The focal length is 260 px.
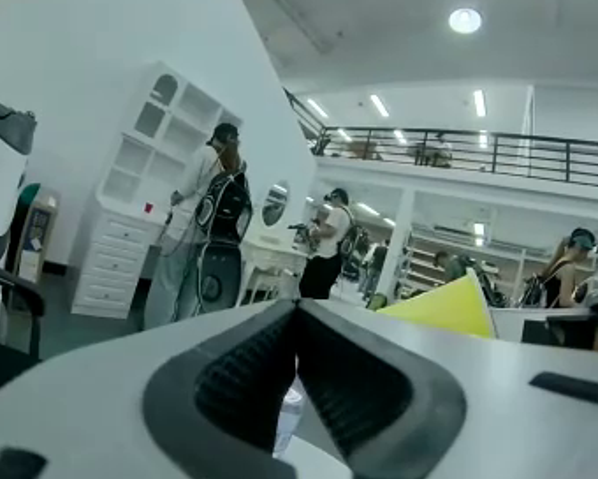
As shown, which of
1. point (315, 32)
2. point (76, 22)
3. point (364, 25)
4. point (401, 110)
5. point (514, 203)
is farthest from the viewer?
point (401, 110)

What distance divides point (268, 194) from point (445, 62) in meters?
5.259

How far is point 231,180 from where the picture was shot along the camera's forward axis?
1.519 m

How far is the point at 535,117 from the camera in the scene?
4136 mm

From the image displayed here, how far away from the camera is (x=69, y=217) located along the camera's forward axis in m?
1.648

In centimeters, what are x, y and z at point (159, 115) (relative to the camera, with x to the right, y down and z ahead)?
(-109.5, -91.6, 173.8)

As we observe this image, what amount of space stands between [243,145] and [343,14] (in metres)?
4.735

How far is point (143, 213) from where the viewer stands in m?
1.775

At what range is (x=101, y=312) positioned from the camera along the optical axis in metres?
1.566

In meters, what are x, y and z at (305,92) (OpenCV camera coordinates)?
(0.195, -4.056, 6.590)

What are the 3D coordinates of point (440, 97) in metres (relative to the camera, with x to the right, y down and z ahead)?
(3.753, -3.483, 5.731)

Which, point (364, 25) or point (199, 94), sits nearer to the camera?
point (199, 94)

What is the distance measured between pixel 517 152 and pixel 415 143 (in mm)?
2152

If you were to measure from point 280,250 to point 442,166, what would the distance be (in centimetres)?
409.4

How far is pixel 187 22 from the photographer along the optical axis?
169.9cm

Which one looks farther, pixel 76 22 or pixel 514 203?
pixel 514 203

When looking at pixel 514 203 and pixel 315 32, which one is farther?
pixel 315 32

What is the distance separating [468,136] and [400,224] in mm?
2700

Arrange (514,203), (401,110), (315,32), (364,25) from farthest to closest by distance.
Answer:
(401,110) → (315,32) → (364,25) → (514,203)

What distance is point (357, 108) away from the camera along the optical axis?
7171mm

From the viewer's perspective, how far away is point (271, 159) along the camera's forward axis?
9.847ft

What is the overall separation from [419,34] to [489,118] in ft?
10.648

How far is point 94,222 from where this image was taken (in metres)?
1.457
